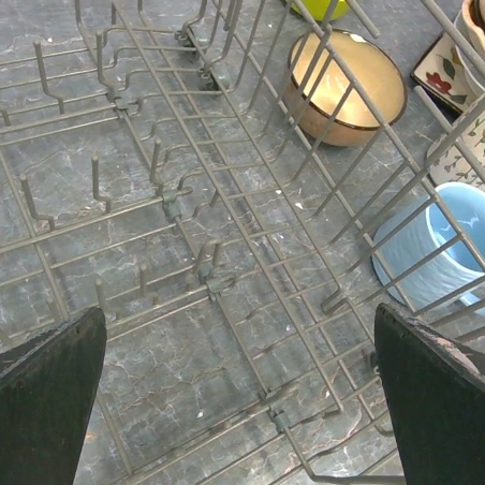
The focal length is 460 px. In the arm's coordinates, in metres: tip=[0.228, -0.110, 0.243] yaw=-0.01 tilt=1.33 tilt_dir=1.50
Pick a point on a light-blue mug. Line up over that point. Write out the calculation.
Light-blue mug: pixel (450, 270)
Going straight down, the gripper lands at: (164, 410)
Error right in the picture ≈ 0.219 m
Error up in the picture ≈ 0.107 m
Picture right, in the arm's axes = (cos(yaw), sin(yaw)) = (cos(-0.01), sin(-0.01)) = (1.000, -0.010)
Picture up, in the arm's axes = (-sin(yaw), cos(yaw)) = (0.010, 1.000)
Move = error right × picture right + error up × picture up = 0.219 × (1.000, -0.010) + 0.107 × (0.010, 1.000) = (0.220, 0.105) m
Target = tip + move = (0.228, -0.110) + (0.220, 0.105) = (0.448, -0.005) m
Length of the move = √(0.220² + 0.105²) = 0.244 m
Lined up before the move (within 0.02 m)? 0.244 ≥ 0.02, so no
